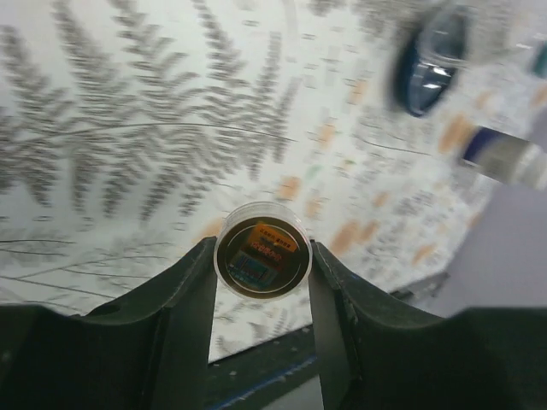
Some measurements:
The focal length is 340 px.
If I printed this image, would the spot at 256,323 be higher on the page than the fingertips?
no
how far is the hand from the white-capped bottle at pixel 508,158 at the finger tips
34.1 cm
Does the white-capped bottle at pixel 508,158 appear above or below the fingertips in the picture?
above
